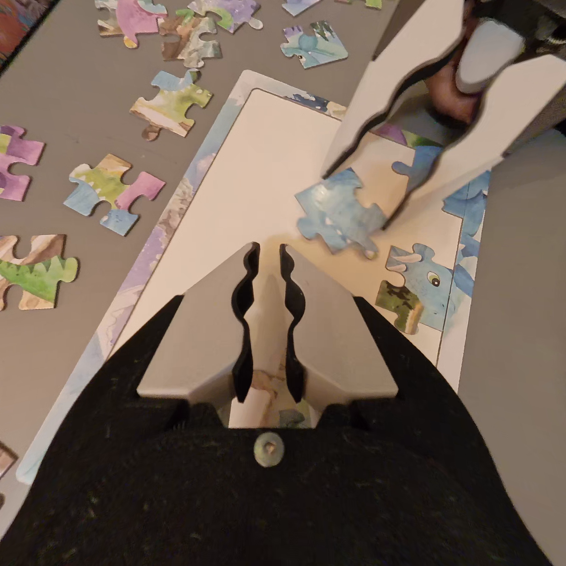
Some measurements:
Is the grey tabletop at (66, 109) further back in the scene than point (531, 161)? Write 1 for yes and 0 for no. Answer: 0
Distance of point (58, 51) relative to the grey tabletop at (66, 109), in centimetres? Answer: 5.6 centimetres.
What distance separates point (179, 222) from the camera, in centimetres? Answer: 16.8 centimetres.
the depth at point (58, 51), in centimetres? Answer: 18.5 centimetres.
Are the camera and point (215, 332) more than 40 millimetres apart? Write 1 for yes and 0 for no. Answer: 1
